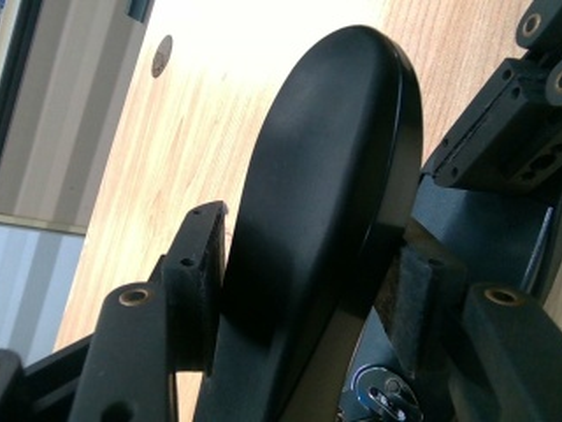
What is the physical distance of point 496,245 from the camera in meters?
0.127

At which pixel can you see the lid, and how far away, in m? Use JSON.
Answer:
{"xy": [322, 176], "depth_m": 0.068}

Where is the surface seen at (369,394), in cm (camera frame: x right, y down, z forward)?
(3.3, 7.0, 14.7)

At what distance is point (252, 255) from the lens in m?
0.081

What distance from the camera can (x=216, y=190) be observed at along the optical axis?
0.282m

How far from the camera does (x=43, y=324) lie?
133.2cm

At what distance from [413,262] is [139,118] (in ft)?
1.399

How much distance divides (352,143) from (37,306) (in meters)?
1.568

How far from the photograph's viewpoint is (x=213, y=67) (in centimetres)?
32.2

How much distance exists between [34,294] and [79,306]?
1.054 m

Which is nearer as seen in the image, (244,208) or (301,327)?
(301,327)

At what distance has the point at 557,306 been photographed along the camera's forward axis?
126mm

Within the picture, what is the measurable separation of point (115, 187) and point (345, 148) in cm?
44.0

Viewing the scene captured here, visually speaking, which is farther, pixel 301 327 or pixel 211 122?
pixel 211 122

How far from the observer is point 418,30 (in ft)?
0.596

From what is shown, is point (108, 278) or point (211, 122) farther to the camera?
point (108, 278)

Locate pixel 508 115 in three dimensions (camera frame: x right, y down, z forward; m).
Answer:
(0.056, -0.024, 0.098)

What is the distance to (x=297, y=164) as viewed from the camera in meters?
0.073
